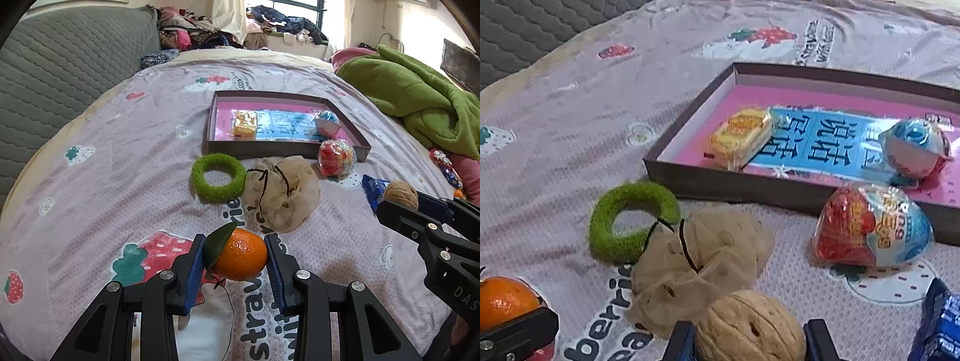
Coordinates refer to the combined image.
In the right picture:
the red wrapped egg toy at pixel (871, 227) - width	53 millimeters
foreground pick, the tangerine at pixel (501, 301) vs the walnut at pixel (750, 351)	the walnut
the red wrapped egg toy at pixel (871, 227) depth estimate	226 millimeters
